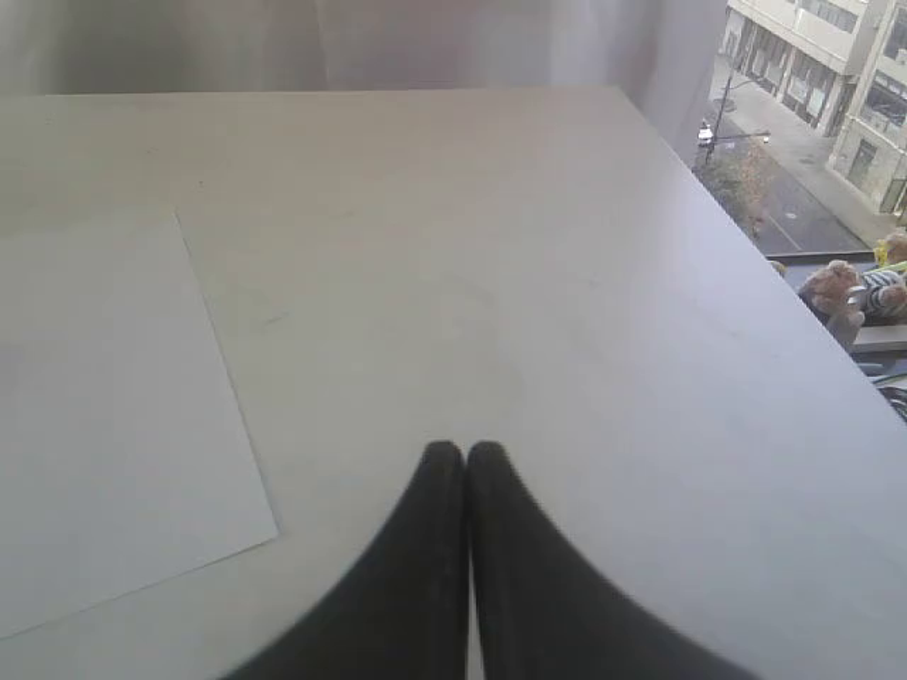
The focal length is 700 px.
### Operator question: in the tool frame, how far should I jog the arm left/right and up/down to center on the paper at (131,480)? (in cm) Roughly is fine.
14 centimetres to the left and 11 centimetres down

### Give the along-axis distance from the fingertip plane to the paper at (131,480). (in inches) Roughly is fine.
approx. 7 inches

